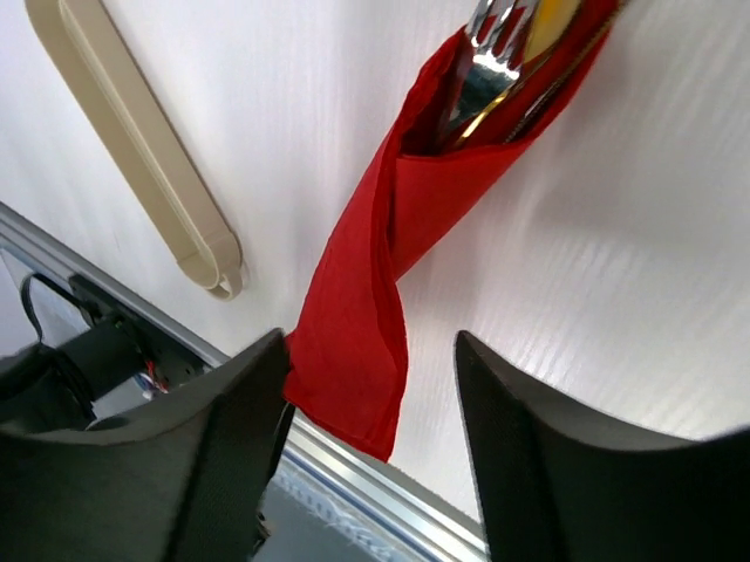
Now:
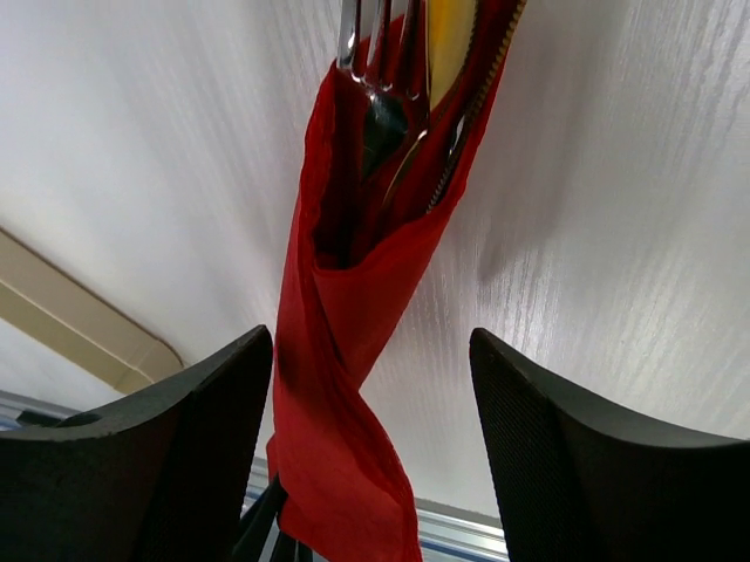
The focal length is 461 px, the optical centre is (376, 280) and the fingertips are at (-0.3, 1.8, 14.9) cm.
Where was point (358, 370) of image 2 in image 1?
[401, 259]
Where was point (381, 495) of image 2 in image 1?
[384, 359]
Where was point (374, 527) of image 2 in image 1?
[367, 388]
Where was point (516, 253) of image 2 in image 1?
[566, 233]
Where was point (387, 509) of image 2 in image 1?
[383, 374]
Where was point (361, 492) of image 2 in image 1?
[366, 358]
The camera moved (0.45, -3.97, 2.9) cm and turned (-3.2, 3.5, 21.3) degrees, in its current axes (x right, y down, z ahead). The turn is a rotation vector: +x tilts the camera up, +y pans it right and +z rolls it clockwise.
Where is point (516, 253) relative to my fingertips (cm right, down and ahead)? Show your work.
In image 1: (566, 233)
Lens distortion: small
Without the rotation = (566, 233) rotated by (3.2, -3.5, -21.3) degrees = (502, 148)
Shift in y = 148 - 253 = -105 px
Pixels from centre = 148 - 280 = -132 px
Depth = (focal length * move down - pixels from centre * move ahead) / shift = (461 * (-3.97) - (-132) * 2.9) / (-105) = (-1830.17 - (-382.8)) / (-105) = -1447.37 / (-105) = 13.8 cm
Right of the camera = (x - centre x) * depth / focal length = (516 - 376) * 13.8 / 461 = 4.2 cm
Down from the camera = (y - centre y) * depth / focal length = (253 - 280) * 13.8 / 461 = -0.8 cm
From the fingertips = (right, down, depth) - fingertips = (4.2, -0.8, 13.8) - (-0.3, 1.8, 14.9) = (4.5, -2.6, -1.1) cm
If I closed now, would that point be between the fingertips? no
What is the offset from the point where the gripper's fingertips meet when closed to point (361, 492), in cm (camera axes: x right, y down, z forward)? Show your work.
In image 1: (366, 358)
Lens distortion: small
Without the rotation = (366, 358) rotated by (3.2, -3.5, -21.3) degrees = (363, 336)
Shift in y = 336 - 492 = -156 px
Pixels from centre = 336 - 280 = 56 px
Depth = (focal length * move down - pixels from centre * move ahead) / shift = (461 * (-3.97) - 56 * 2.9) / (-156) = (-1830.17 - 162.4) / (-156) = -1992.57 / (-156) = 12.8 cm
Right of the camera = (x - centre x) * depth / focal length = (361 - 376) * 12.8 / 461 = -0.4 cm
Down from the camera = (y - centre y) * depth / focal length = (492 - 280) * 12.8 / 461 = 5.9 cm
From the fingertips = (right, down, depth) - fingertips = (-0.4, 5.9, 12.8) - (-0.3, 1.8, 14.9) = (-0.1, 4.1, -2.1) cm
If I closed now, would that point be between the fingertips? maybe
